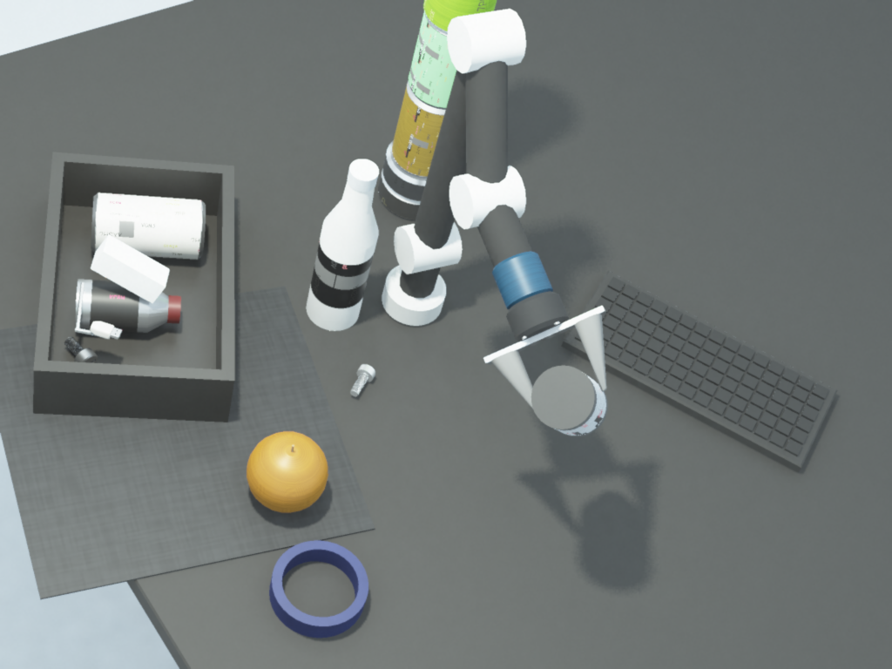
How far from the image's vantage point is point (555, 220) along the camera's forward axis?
2058 millimetres

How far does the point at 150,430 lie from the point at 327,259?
0.260 metres

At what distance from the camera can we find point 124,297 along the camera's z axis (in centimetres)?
178.7

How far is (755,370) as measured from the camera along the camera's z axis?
1.949m

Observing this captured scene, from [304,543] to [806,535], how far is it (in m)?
0.556

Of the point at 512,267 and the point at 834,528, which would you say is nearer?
the point at 512,267

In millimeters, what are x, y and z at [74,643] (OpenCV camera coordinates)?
(-524, 436, 2383)

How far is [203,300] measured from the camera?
73.67 inches

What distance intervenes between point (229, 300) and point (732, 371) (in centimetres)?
58.4

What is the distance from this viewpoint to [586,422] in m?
1.564

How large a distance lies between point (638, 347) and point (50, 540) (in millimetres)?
696

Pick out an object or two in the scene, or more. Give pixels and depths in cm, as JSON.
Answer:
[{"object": "bottle", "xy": [125, 307], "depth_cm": 178.6}]

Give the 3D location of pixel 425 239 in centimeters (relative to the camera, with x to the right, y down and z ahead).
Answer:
(-2.2, -10.2, 181.9)

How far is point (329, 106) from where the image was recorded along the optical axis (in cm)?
210.4

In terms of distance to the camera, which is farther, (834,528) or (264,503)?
(834,528)

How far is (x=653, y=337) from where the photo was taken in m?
1.953

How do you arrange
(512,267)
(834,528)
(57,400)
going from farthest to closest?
(834,528), (57,400), (512,267)

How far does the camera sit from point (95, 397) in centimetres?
172.9
